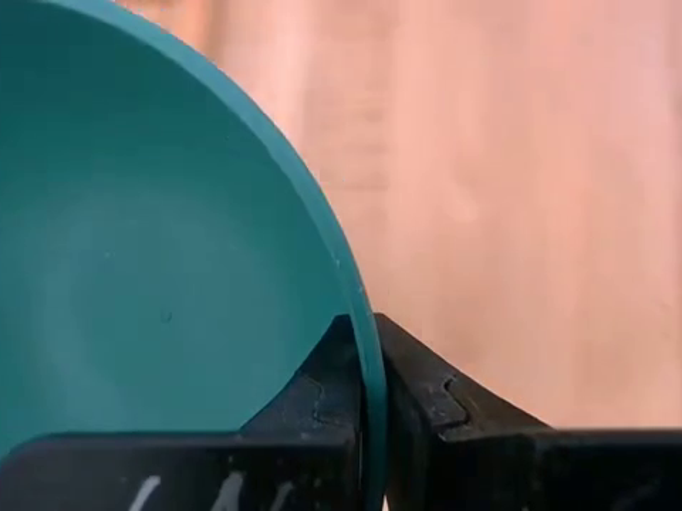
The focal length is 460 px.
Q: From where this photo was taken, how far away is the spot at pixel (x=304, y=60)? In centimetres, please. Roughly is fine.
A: It's roughly 24 centimetres from the lens.
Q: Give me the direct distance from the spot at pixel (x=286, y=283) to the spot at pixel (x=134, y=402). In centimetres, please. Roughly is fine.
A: It comes to 6 centimetres.
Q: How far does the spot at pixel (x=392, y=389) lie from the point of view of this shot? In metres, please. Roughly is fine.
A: Approximately 0.07 metres.
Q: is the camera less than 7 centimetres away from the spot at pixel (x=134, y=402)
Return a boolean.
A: false
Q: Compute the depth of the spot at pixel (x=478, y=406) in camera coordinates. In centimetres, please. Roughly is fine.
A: Estimated at 6 centimetres.
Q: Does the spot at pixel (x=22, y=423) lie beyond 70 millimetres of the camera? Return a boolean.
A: true
